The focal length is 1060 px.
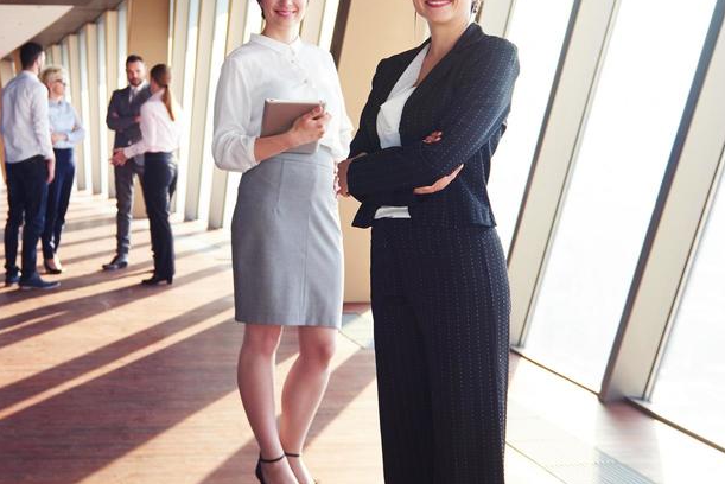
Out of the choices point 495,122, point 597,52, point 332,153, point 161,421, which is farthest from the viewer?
point 597,52

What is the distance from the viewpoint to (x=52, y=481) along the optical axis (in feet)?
11.0

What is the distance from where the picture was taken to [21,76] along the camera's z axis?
21.9ft

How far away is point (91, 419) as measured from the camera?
4058mm

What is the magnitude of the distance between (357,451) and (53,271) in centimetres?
480

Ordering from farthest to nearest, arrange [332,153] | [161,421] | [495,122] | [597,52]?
[597,52]
[161,421]
[332,153]
[495,122]

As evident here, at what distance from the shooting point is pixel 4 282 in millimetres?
7437

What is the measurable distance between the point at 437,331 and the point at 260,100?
102cm

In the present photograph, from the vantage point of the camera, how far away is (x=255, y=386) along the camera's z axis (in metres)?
3.09

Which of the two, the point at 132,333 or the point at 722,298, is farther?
the point at 132,333

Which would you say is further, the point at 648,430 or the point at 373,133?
the point at 648,430

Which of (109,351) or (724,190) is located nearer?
(724,190)

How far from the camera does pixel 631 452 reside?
13.1ft

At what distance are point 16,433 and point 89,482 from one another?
0.63 metres

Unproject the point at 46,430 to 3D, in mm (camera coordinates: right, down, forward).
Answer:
(-1172, 699, 3896)

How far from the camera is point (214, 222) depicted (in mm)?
13012

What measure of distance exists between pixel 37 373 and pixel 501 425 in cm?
313

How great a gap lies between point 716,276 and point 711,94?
0.71 meters

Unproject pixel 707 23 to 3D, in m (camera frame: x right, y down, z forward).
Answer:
(1.38, -0.89, 4.42)

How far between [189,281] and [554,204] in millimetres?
3332

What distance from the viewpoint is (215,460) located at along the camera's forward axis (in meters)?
3.67

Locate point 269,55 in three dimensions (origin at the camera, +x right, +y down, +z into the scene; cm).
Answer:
(-26, -52, 291)

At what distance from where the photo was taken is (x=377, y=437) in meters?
4.11
